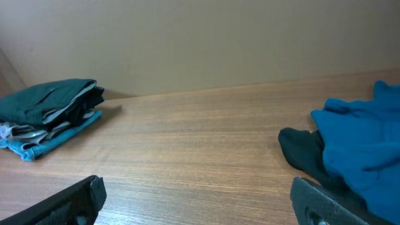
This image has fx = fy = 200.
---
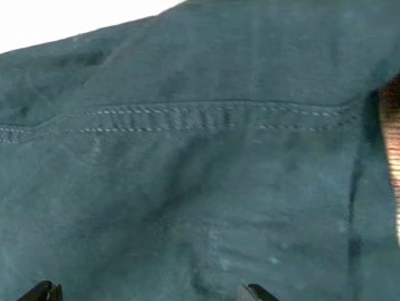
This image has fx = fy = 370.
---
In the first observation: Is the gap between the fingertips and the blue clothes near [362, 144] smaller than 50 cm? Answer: yes
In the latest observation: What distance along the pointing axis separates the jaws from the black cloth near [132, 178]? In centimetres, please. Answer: 8.3 cm
